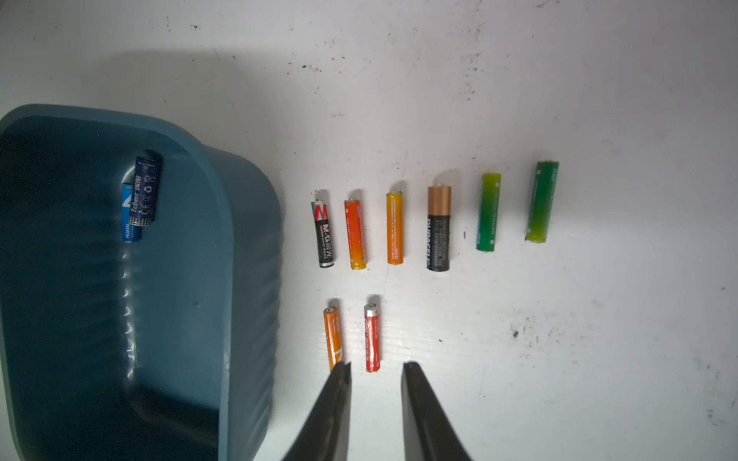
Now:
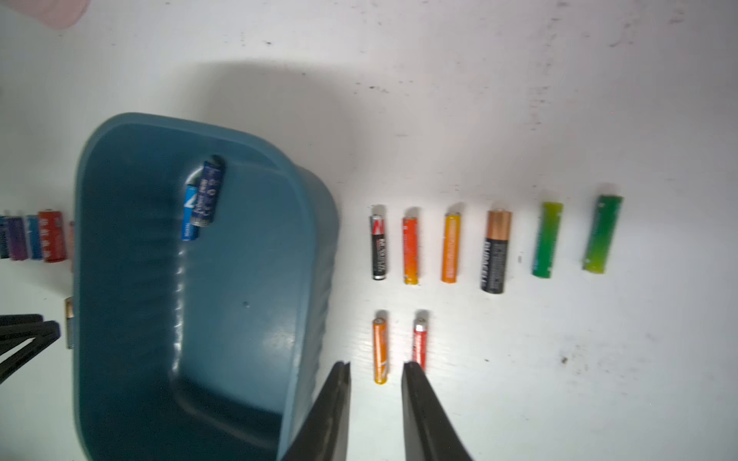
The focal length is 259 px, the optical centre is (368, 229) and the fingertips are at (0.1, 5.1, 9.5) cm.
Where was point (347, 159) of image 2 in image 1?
[286, 144]
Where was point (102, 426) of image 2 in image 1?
[46, 443]
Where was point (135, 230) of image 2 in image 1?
[65, 234]
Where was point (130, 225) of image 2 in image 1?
[59, 230]
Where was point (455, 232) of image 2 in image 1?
[397, 212]
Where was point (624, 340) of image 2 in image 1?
[571, 309]
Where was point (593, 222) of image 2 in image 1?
[532, 190]
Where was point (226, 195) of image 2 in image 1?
[165, 192]
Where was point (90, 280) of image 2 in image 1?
[16, 292]
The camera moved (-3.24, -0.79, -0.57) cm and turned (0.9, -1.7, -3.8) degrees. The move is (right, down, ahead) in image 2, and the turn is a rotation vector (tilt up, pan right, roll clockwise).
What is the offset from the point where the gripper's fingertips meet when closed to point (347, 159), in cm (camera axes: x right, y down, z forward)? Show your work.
Same point in image 1: (286, 144)
Lens distortion: small
Without the rotation = (286, 144) rotated by (-0.9, 1.7, 3.8) degrees = (300, 144)
Parallax in x = 300 − 347 = -47 px
Pixels from centre = 300 − 368 = -68 px
Depth = (focal length × move right − pixels from centre × move ahead) / parallax = (259 × (-3.24) − (-68) × (-0.57)) / (-47) = (-839.16 − 38.76) / (-47) = -877.92 / (-47) = 18.7 cm
Right of the camera ≈ -1.5 cm
Down from the camera ≈ -4.7 cm
From the fingertips = (right, down, depth) − fingertips = (-1.5, -4.7, 18.7) − (0.1, 5.1, 9.5) = (-1.6, -9.8, 9.2) cm
Would closing now pinch that exact spot? no
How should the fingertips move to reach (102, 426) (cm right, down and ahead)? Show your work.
Same point in image 1: (46, 443)
Lens distortion: small
Without the rotation = (46, 443) rotated by (-0.9, 1.7, 3.8) degrees = (48, 421)
Parallax in x = 48 − 102 = -54 px
Pixels from centre = 48 − 368 = -320 px
Depth = (focal length × move right − pixels from centre × move ahead) / parallax = (259 × (-3.24) − (-320) × (-0.57)) / (-54) = (-839.16 − 182.4) / (-54) = -1021.56 / (-54) = 18.9 cm
Right of the camera ≈ -19.5 cm
Down from the camera ≈ 13.4 cm
From the fingertips = (right, down, depth) − fingertips = (-19.5, 13.4, 18.9) − (0.1, 5.1, 9.5) = (-19.6, 8.3, 9.4) cm
Would closing now pinch that exact spot? no
